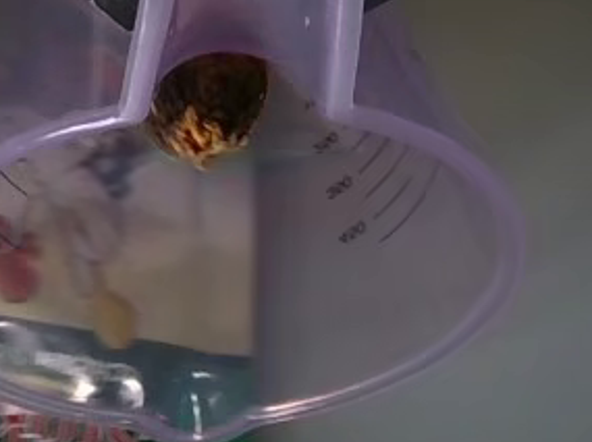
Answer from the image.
Prompt: Which one is more distant from the lens: the surface at 256,3 or the surface at 451,318?
Response: surface at 451,318

Prompt: Which sits in front relative to the camera, the surface at 136,21 or the surface at 499,260?
Response: surface at 136,21

Prompt: depth of the surface at 347,210
In cm, please.
Response: 16.6

Prompt: How far is the surface at 256,3 away from the surface at 451,318 (cm)?
Response: 7.9

